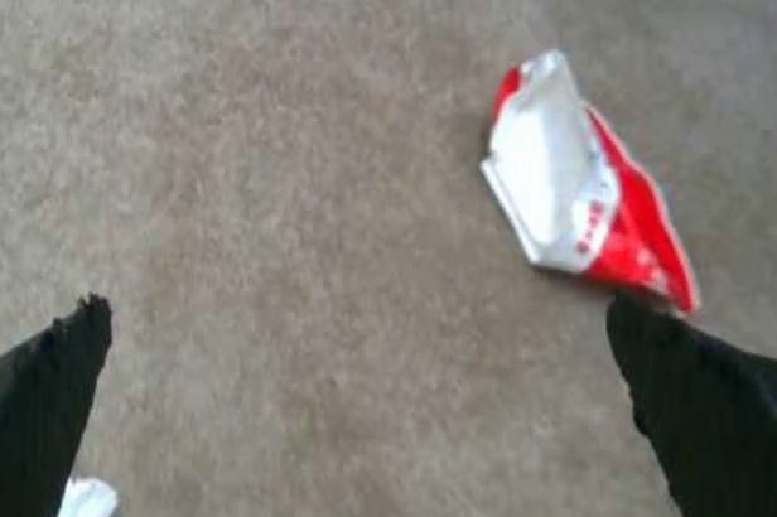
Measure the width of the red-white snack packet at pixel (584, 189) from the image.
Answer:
3.9 inches
